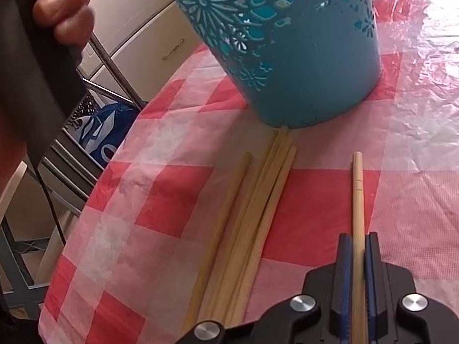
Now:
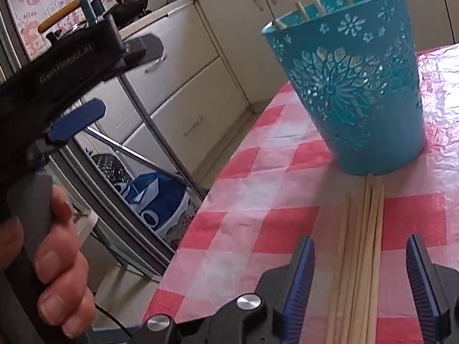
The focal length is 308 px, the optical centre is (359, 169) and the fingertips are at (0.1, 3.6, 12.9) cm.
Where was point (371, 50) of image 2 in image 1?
out of view
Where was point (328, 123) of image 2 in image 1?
[215, 49]
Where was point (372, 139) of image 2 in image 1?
[277, 75]
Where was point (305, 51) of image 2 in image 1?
out of view
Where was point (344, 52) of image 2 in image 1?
out of view
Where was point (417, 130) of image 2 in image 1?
[360, 63]
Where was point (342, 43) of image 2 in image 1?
out of view
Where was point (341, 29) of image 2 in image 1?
out of view
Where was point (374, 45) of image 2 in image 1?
out of view
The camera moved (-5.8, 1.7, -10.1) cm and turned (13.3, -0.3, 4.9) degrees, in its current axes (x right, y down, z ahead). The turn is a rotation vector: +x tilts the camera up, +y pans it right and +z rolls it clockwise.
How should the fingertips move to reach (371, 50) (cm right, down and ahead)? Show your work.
Same point in image 1: out of view, so can't triangulate
Estimated depth ≈ 21.5 cm
Right of the camera ≈ 0.9 cm
Down from the camera ≈ -8.8 cm
From the fingertips = (right, down, depth) − fingertips = (0.9, -8.8, 21.5) − (0.1, 3.6, 12.9) = (0.8, -12.4, 8.6) cm
Would closing now pinch that exact spot? no
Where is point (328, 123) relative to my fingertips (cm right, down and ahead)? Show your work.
Same point in image 1: (215, 49)
Lens distortion: too large to triangulate
Estimated depth ≈ 26.8 cm
Right of the camera = (x − centre x) × depth / focal length = (328 − 359) × 26.8 / 308 = -2.7 cm
Down from the camera = (y − centre y) × depth / focal length = (123 − 169) × 26.8 / 308 = -4.0 cm
From the fingertips = (right, down, depth) − fingertips = (-2.7, -4.0, 26.8) − (0.1, 3.6, 12.9) = (-2.8, -7.6, 13.9) cm
Would closing now pinch that exact spot? no
